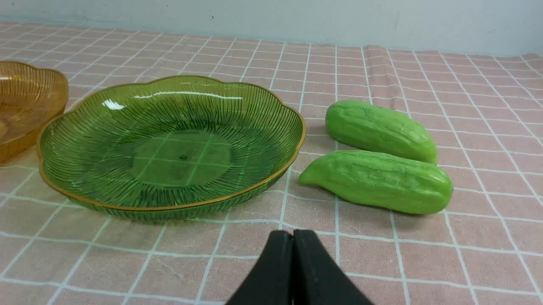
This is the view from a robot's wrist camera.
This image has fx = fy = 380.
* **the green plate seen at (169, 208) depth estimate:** 28.9 centimeters
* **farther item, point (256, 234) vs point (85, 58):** Point (85, 58)
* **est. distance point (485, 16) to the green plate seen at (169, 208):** 65.9 centimeters
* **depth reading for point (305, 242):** 10.5 centimeters
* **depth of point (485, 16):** 68.1 centimeters
